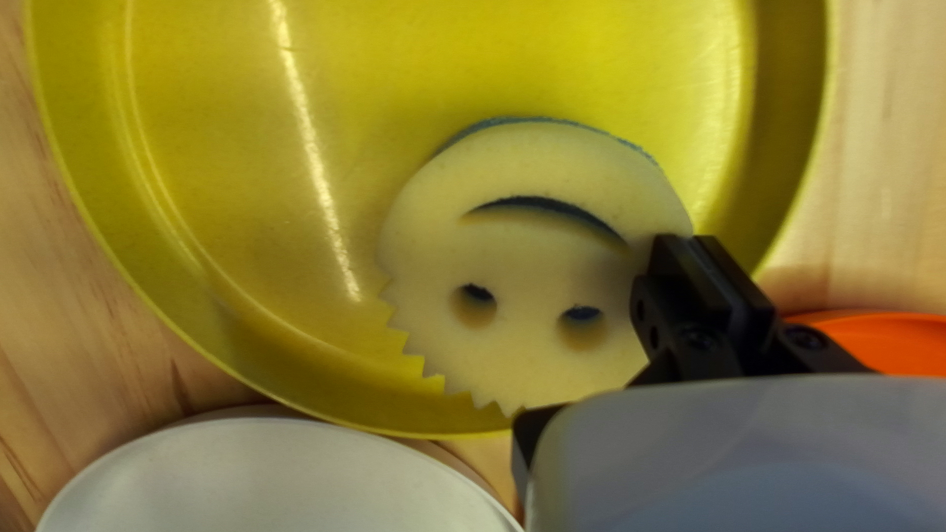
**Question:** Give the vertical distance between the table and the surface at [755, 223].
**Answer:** Relative to the table, the height of the surface at [755, 223] is 1.7 cm.

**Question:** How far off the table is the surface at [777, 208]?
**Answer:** Relative to the table, the height of the surface at [777, 208] is 2.1 cm.

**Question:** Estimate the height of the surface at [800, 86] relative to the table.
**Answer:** Measured up from the table, the surface at [800, 86] is at 1.7 cm.

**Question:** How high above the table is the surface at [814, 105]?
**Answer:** The surface at [814, 105] is 2.2 cm above the table.

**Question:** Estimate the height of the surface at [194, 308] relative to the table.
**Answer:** The surface at [194, 308] is 1.7 cm above the table.

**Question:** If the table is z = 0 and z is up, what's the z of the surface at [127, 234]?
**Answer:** Relative to the table, the height of the surface at [127, 234] is 1.9 cm.

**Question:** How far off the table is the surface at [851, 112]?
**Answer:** Relative to the table, the height of the surface at [851, 112] is 0.0 cm.

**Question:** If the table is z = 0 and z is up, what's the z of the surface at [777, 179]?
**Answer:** Measured up from the table, the surface at [777, 179] is at 1.7 cm.

